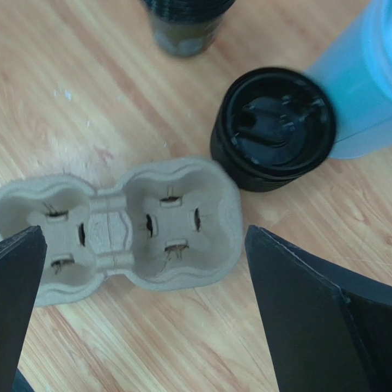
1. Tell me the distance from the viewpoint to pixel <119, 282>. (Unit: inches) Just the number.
14
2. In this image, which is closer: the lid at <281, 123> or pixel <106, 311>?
lid at <281, 123>
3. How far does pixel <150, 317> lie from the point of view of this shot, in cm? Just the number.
35
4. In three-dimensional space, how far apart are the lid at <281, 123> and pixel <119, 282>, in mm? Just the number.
211
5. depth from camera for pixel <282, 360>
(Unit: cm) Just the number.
12
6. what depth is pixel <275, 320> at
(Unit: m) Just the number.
0.12
